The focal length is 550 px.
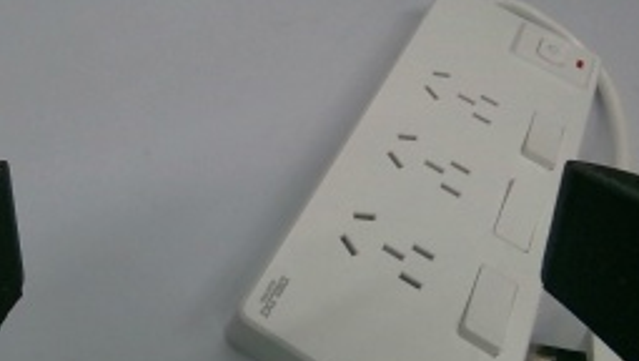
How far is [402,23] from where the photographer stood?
0.988ft

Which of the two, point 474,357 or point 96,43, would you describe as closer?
point 474,357

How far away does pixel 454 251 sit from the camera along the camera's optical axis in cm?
19.8

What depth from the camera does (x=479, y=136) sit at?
0.232m

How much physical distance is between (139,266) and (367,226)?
82 millimetres

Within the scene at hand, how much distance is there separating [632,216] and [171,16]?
227 mm

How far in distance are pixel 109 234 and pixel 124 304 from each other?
0.027m

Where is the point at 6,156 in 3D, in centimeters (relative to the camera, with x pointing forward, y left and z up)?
(19.5, 12.0, 0.9)

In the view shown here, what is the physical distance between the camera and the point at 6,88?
0.689ft

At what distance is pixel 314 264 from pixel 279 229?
36 mm

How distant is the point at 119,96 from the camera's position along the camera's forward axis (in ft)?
0.736

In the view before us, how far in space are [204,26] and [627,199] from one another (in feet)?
0.715

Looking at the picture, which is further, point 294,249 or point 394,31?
point 394,31

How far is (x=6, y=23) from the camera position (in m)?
0.228

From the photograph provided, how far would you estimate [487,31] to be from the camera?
273 millimetres

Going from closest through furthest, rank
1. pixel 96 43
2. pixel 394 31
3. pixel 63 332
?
1. pixel 63 332
2. pixel 96 43
3. pixel 394 31

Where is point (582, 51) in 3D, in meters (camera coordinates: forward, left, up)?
(0.280, -0.125, 0.062)

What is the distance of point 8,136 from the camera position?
0.199 m

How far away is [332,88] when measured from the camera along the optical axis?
10.27 inches

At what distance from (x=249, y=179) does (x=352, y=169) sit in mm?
43

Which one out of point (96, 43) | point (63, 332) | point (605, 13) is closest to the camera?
point (63, 332)

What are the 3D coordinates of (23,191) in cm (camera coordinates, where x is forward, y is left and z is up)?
(18.9, 11.0, -0.4)

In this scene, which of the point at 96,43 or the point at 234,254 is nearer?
the point at 234,254
